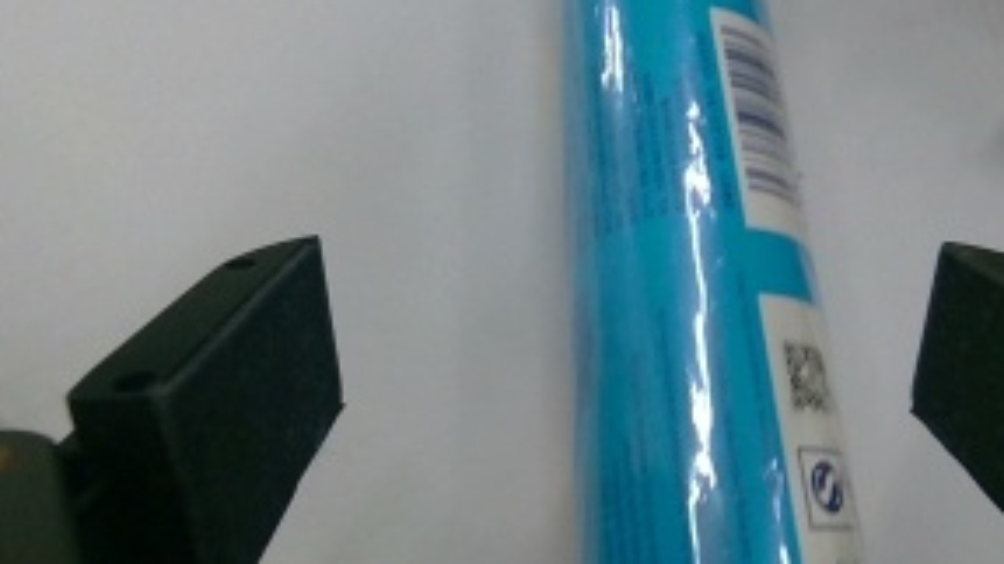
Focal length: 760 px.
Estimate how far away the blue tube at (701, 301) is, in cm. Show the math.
True span ≈ 5.3 cm
Edges: (580, 307), (817, 297)
Span in pixels = √((817 - 580)² + (307 - 297)²) = 237 px
Depth = focal length × true span / span in pixels = 760 × 5.3 / 237 = 17.0 cm
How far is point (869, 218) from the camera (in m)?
0.228
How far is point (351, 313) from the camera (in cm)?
21.4
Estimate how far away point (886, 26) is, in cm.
25.8
